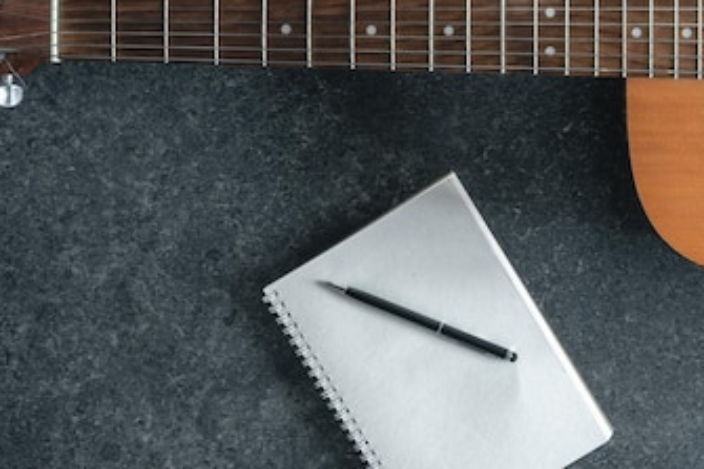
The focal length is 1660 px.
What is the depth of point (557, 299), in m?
1.155
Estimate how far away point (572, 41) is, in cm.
103.1
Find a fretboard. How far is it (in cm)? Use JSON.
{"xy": [436, 32], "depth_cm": 104.6}
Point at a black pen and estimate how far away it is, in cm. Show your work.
Position in the image: (427, 322)
Opposite edges: (328, 284), (518, 358)
Apparent size = sqrt((518 - 328)^2 + (358 - 284)^2) = 204 px
Physical size: about 13.9 cm
Distance = focal length * physical size / apparent size = 1660 * 13.9 / 204 = 113.1 cm
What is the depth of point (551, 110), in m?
1.157
